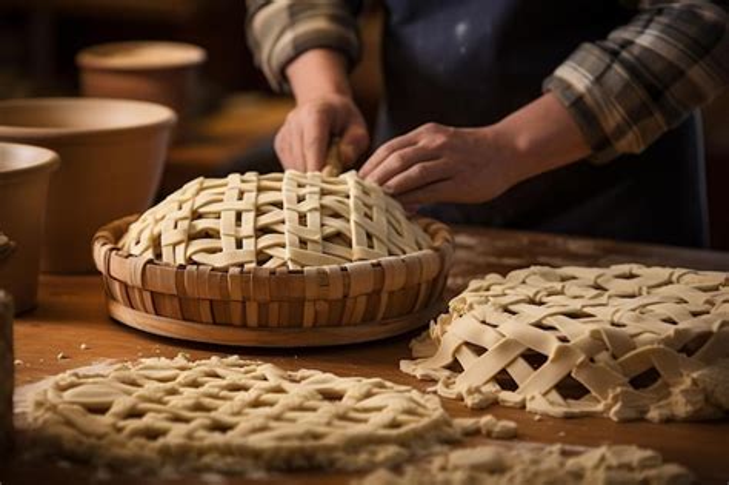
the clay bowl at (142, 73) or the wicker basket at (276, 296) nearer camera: The wicker basket
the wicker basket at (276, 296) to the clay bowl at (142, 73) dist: 1.0 meters
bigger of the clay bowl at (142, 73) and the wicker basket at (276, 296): The wicker basket
